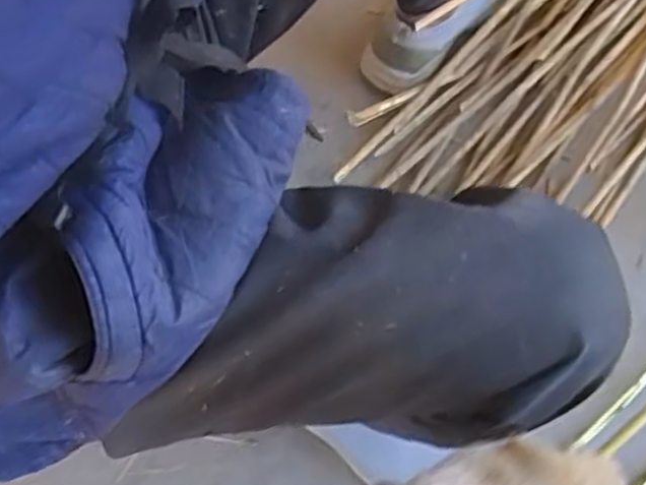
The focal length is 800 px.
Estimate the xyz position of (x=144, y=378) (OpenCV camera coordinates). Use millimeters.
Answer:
(-88, 68, 404)

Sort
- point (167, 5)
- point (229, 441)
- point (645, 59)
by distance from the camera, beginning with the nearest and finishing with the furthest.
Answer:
1. point (167, 5)
2. point (229, 441)
3. point (645, 59)

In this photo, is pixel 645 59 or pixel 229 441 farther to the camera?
pixel 645 59

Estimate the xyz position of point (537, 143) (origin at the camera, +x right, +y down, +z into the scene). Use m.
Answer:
(0.256, -0.118, 0.946)

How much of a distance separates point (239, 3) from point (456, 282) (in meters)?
0.264

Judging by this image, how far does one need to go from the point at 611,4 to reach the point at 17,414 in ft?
2.883

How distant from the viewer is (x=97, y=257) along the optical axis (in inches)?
14.00

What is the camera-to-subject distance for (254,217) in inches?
16.19

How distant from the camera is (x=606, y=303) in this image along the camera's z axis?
412 millimetres

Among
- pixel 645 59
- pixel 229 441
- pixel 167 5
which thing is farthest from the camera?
pixel 645 59

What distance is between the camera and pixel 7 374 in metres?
0.359

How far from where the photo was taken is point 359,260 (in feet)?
1.353

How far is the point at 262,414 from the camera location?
1.428 ft

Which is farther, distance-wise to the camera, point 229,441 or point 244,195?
point 229,441

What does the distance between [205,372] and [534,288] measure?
0.577 feet

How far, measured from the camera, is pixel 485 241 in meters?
0.411

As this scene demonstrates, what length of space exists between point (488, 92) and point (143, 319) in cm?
70.5

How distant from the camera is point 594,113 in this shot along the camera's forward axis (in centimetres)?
96.1

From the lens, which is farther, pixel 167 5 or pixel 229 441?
pixel 229 441

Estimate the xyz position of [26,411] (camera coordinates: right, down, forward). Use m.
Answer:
(-0.144, 0.082, 0.400)

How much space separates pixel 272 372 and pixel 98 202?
0.126m

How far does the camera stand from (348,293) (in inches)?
16.01

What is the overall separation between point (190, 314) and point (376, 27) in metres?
0.676
